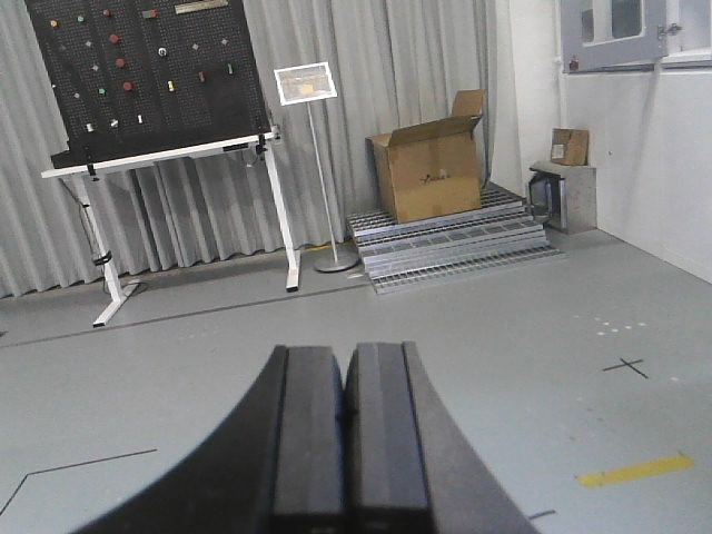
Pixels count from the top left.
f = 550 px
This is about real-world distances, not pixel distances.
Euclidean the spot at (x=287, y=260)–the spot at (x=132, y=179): 1.1 m
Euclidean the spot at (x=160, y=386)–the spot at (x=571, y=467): 1.5 m
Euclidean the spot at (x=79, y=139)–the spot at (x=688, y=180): 2.8 m
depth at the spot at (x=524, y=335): 2.1 m
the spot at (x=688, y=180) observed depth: 2.3 m
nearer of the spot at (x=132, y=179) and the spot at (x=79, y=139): the spot at (x=79, y=139)
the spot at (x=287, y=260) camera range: 3.4 m
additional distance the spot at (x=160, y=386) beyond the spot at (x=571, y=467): 0.8 m
